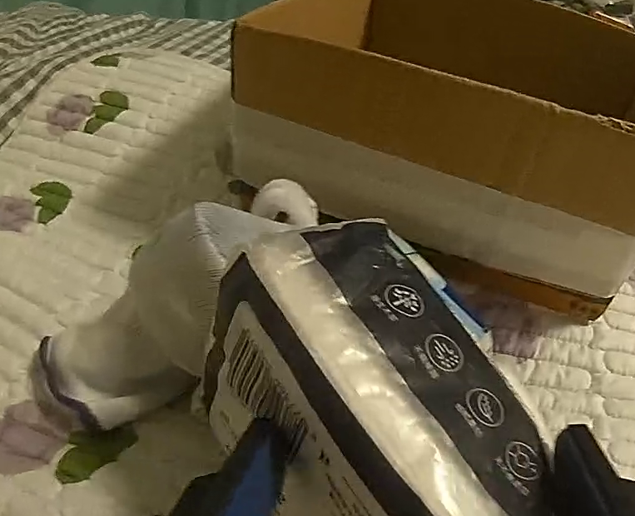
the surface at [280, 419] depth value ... 11.0 centimetres
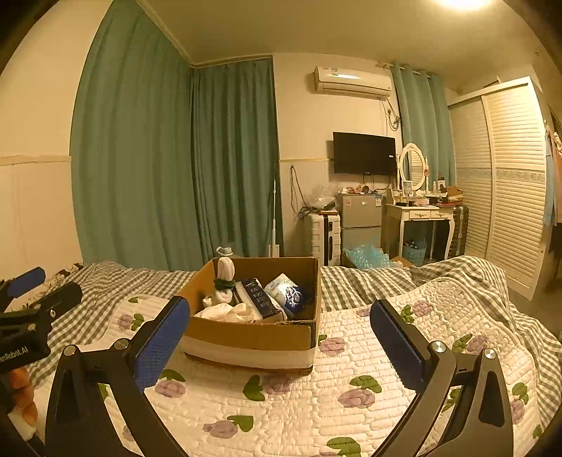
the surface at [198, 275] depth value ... 37.9 centimetres
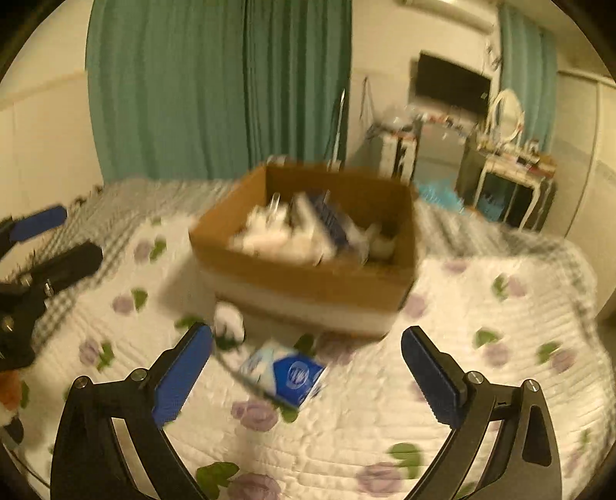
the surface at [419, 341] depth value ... 8.6 centimetres
